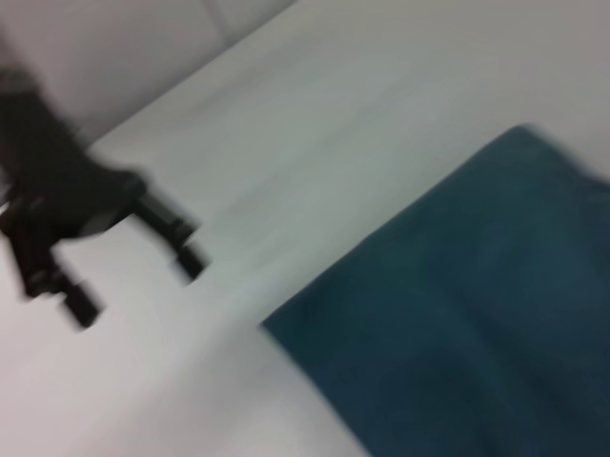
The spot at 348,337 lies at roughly 15.4 inches from the camera.
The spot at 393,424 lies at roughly 13.3 inches from the camera.
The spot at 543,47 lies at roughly 20.4 inches from the camera.
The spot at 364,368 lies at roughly 14.6 inches from the camera.
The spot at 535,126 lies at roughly 17.9 inches from the camera.
